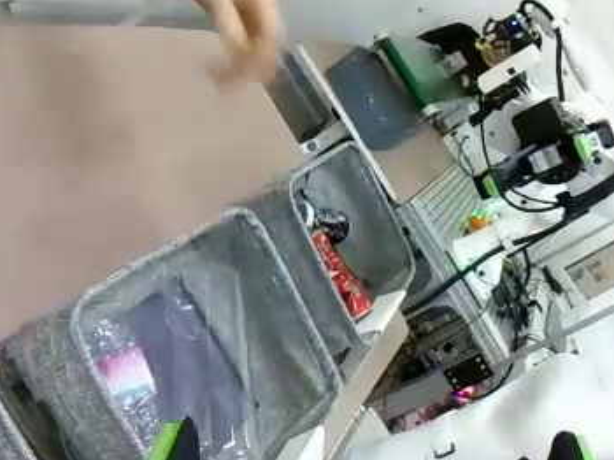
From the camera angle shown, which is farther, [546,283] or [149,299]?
[546,283]

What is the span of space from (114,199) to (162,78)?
0.254m

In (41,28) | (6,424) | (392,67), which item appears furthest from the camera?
(392,67)

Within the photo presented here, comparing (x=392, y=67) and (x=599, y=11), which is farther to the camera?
(x=599, y=11)

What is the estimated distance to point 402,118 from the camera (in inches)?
70.06

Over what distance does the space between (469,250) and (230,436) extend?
1.489 meters

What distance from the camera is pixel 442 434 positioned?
0.899 m

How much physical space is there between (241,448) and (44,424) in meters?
0.227

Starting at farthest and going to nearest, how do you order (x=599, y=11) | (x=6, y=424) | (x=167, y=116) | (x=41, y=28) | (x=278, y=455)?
1. (x=599, y=11)
2. (x=167, y=116)
3. (x=41, y=28)
4. (x=278, y=455)
5. (x=6, y=424)

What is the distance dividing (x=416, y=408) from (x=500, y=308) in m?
0.444

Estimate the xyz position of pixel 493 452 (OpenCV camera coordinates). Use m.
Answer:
(0.266, 0.313, 0.840)

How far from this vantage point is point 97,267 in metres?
0.575

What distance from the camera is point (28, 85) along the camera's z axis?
24.17 inches

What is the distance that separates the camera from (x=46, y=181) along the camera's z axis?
0.574 metres

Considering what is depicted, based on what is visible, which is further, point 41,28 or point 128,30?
point 128,30

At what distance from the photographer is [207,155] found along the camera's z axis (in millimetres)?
827

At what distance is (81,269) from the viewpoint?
0.557 m

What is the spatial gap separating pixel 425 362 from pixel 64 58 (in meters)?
1.710

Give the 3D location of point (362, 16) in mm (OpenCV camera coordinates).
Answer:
(249, -996, 2852)

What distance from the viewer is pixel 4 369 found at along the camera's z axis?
42.4 cm

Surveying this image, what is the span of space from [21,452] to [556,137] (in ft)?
1.823

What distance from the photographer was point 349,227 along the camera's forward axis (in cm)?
98.1

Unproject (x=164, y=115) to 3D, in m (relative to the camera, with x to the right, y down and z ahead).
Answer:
(-0.182, -0.148, 0.792)
